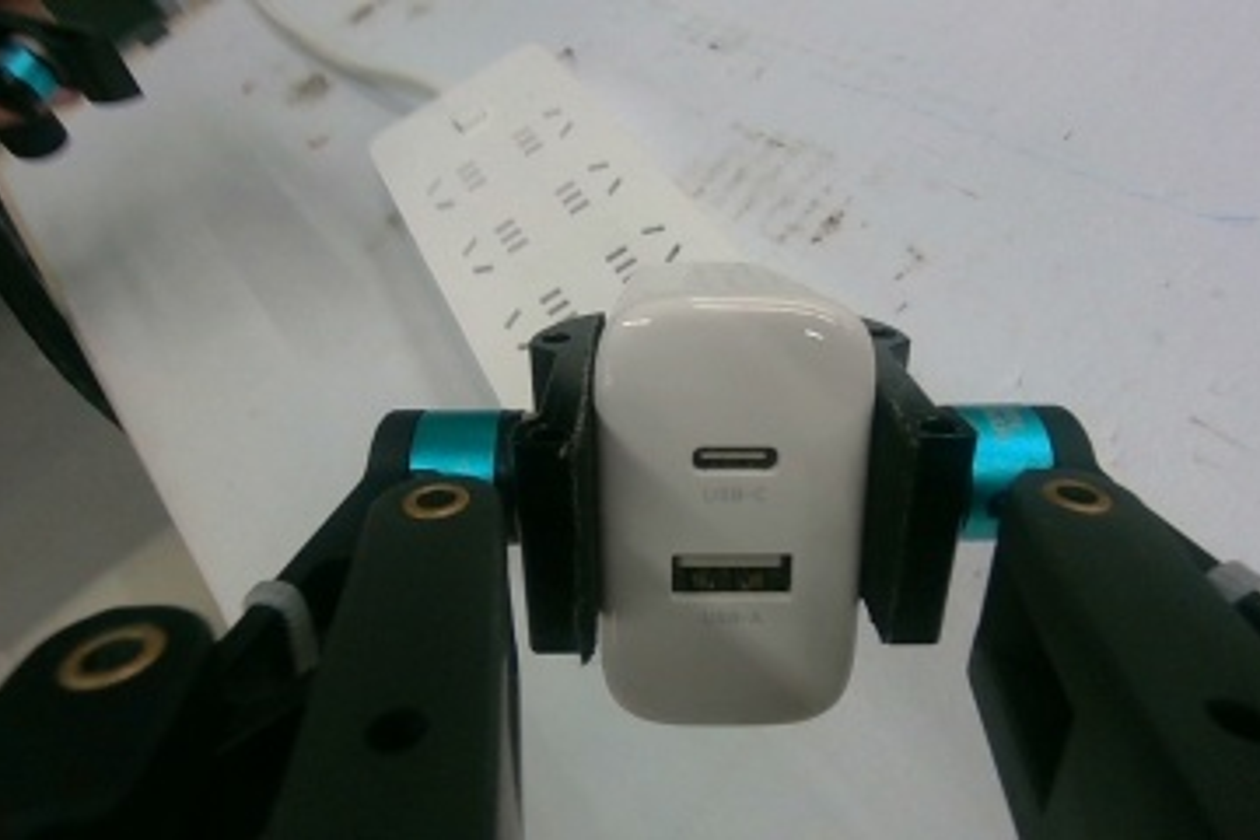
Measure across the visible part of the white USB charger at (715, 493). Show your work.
Real size ≈ 3.2 cm
Endpoints: (603, 493), (862, 493)
Size in the image = 862 - 603 = 259 px
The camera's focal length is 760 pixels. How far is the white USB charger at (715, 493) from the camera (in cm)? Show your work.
Depth = focal length · real size / size in the image = 760 · 3.2 / 259 = 9.4 cm
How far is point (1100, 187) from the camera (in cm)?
24.2
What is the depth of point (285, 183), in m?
0.379
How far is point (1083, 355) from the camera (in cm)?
21.5
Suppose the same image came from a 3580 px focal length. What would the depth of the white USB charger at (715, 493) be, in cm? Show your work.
Depth = focal length · real size / size in the image = 3580 · 3.2 / 259 = 44.2 cm
